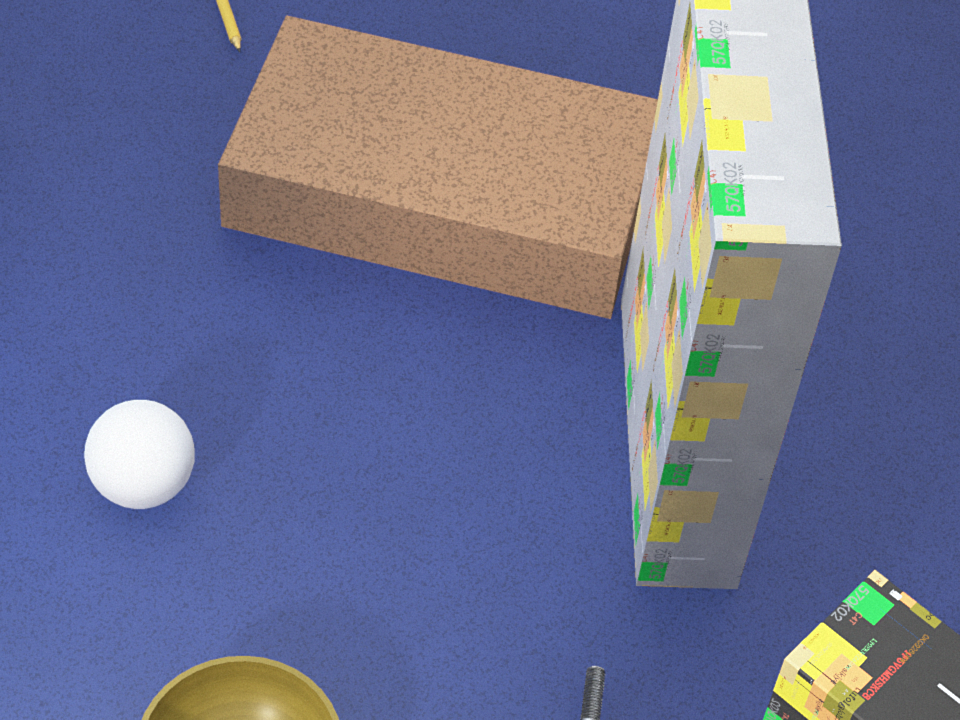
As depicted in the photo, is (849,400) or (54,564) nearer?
(54,564)

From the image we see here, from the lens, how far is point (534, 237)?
1185 mm

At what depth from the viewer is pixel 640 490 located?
1.111m

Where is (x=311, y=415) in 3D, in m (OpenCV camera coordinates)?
(-0.092, 0.030, 1.168)

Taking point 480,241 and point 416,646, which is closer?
point 416,646

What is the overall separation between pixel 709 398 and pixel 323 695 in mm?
235

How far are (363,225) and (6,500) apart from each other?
0.254 m

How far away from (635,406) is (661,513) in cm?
10.1

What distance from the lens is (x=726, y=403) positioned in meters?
0.986

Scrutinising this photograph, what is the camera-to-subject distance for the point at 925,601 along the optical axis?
3.674ft

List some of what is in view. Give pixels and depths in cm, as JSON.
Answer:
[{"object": "ball", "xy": [139, 454], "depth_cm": 108.3}, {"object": "bolt", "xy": [593, 693], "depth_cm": 105.6}]

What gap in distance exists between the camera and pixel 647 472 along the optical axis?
1086 millimetres

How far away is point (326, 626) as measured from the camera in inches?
42.83

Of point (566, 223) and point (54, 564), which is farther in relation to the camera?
point (566, 223)

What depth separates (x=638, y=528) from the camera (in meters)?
1.113

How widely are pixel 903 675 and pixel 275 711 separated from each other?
1.216ft

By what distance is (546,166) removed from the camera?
121.7cm

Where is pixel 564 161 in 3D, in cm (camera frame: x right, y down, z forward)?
(4.8, -11.4, 122.1)
